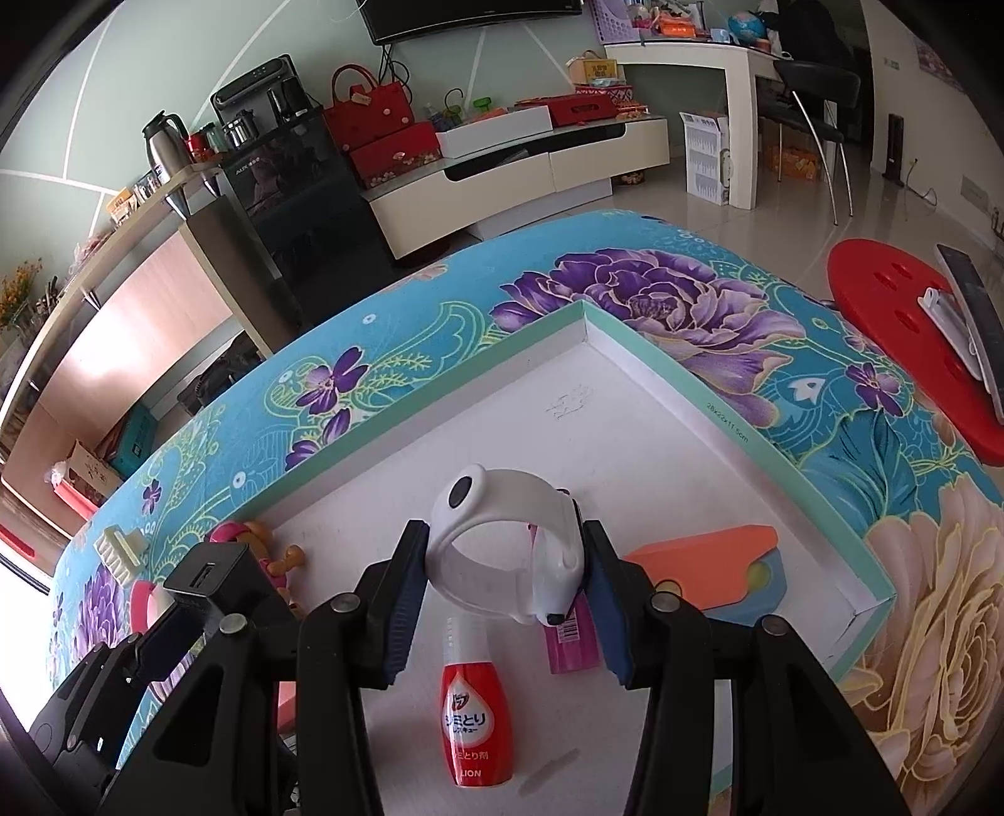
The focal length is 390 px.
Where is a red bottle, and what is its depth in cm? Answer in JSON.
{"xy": [475, 720], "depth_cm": 11.1}
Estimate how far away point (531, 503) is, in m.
0.097
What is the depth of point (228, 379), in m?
0.994
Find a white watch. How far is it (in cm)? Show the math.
Position in the image: (541, 590)
Endpoints: (430, 531), (583, 557)
Apparent size = √((583 − 430)² + (557 − 531)²) = 155 px
Physical size ≈ 4.1 cm
Distance from the camera = focal length × physical size / apparent size = 390 × 4.1 / 155 = 10.3 cm
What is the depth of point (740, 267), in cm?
25.3
